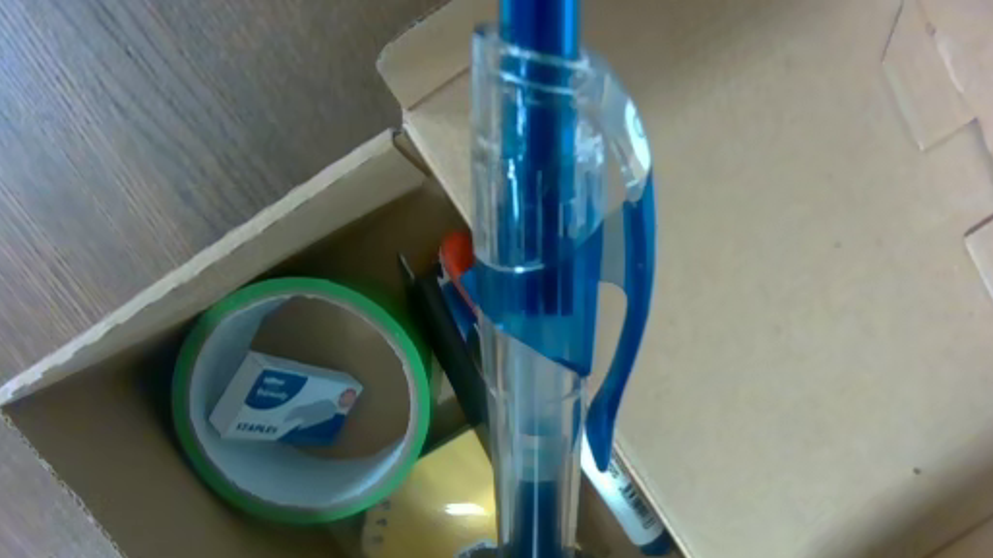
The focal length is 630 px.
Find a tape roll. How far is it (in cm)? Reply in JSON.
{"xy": [419, 403], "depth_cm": 22.2}
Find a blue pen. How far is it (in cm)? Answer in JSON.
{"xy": [542, 291], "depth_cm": 7.1}
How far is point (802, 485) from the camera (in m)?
0.186
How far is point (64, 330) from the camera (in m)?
0.261
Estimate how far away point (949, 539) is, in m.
0.192
